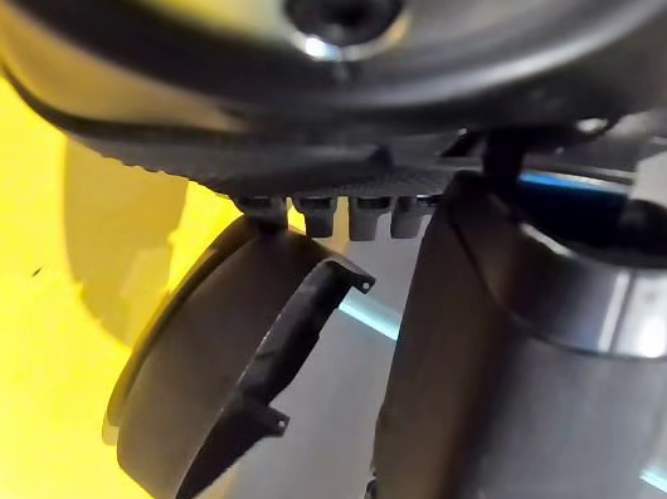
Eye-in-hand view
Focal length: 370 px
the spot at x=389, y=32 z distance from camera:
4.3 cm
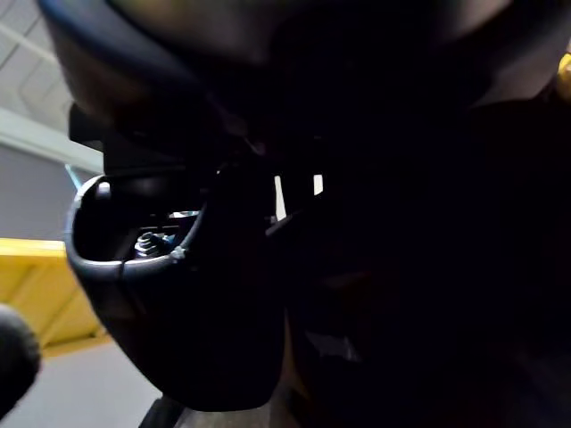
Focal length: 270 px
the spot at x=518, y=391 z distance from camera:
8.1 cm
